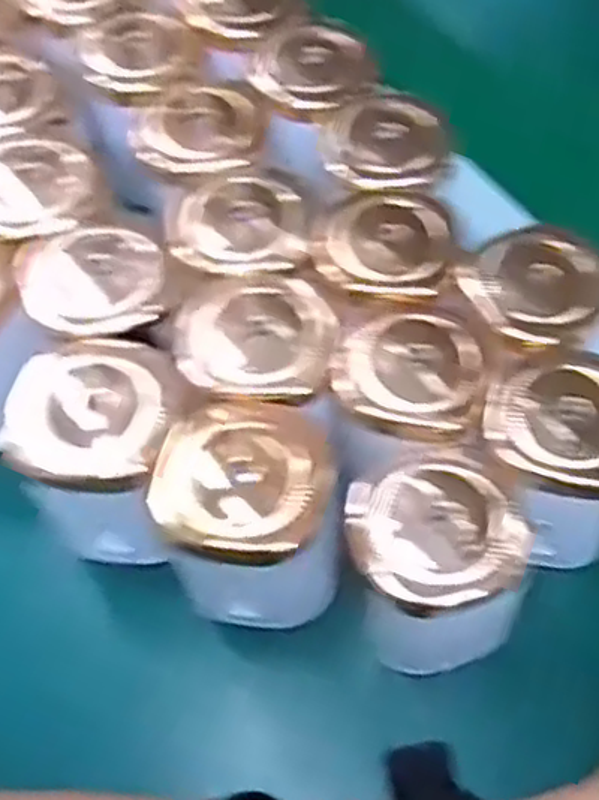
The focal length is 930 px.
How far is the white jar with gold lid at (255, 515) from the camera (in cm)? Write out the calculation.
Edges: (243, 401), (243, 627)
True size ~ 8.0 cm
Size in pixels = 627 - 401 = 226 px
Depth = focal length * true size / size in pixels = 930 * 8.0 / 226 = 32.9 cm
